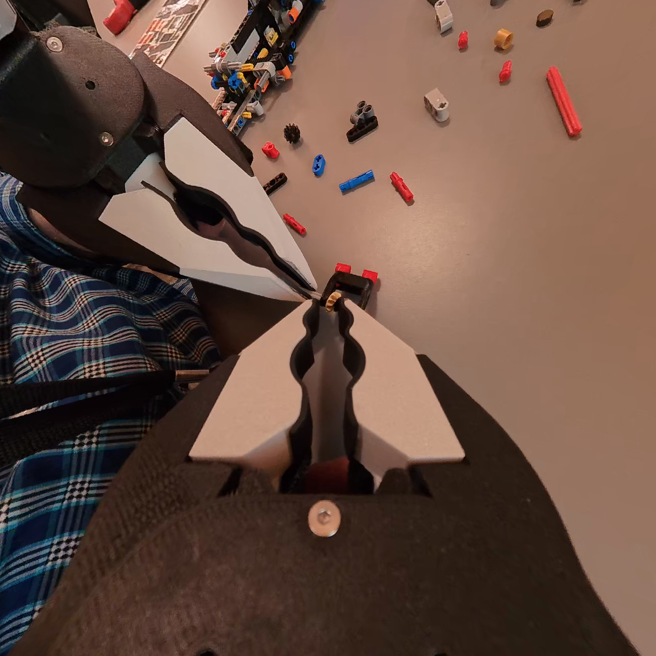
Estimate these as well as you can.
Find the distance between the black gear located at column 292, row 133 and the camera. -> 22.1cm.
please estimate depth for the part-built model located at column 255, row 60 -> 26.2cm.
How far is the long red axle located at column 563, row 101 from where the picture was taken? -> 14.4cm.
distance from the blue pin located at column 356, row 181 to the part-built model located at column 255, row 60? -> 19.5cm.
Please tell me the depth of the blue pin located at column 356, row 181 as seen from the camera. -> 18.5cm.
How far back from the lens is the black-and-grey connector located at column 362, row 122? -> 20.0cm.
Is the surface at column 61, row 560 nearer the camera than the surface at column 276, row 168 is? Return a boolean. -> True
